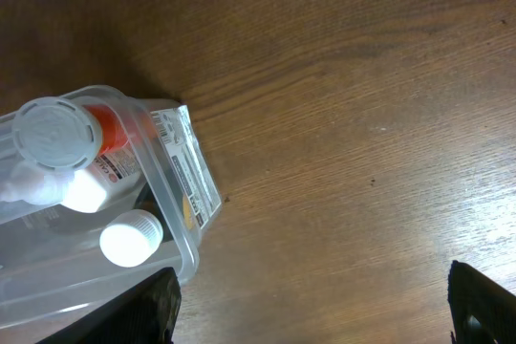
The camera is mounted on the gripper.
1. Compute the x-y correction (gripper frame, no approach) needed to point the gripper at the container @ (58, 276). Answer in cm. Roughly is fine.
Left 23 cm; down 14 cm.
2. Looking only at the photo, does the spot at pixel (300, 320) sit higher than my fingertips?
No.
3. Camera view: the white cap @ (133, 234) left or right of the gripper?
Left.
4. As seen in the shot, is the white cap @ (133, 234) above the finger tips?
Yes.
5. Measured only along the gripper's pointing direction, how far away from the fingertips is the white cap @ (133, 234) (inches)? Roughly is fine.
3 in.
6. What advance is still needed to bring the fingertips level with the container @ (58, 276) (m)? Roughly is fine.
0.15 m.
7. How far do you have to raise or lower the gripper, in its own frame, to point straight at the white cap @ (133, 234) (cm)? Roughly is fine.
Down 4 cm.
